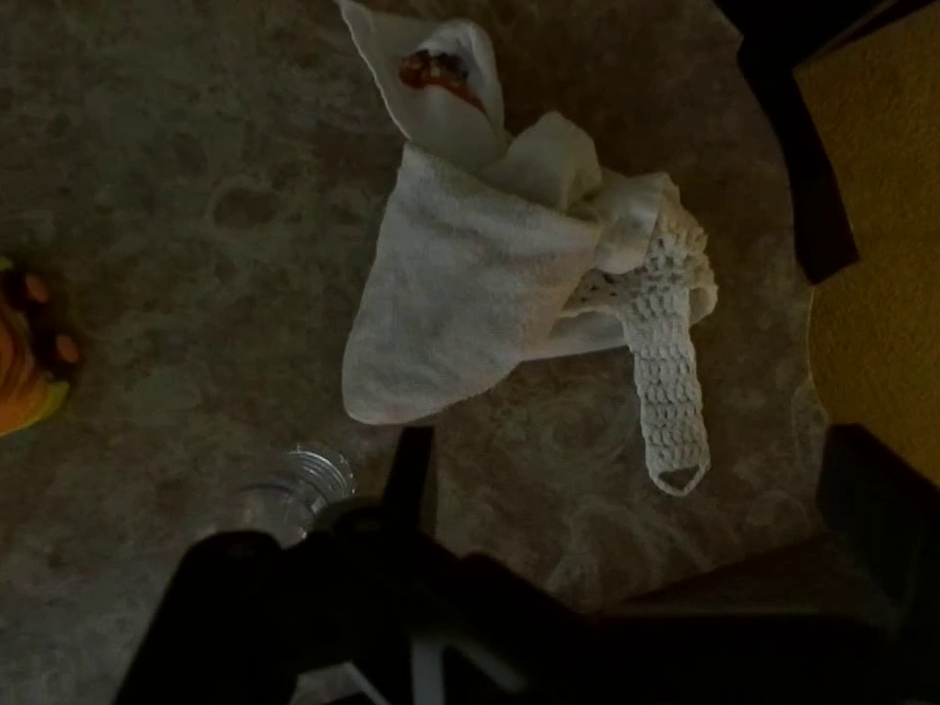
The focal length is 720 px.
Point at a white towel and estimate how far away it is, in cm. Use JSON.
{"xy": [539, 262], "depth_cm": 41.3}
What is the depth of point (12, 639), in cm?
49.1
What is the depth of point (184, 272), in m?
0.48
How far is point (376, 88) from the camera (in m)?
0.48
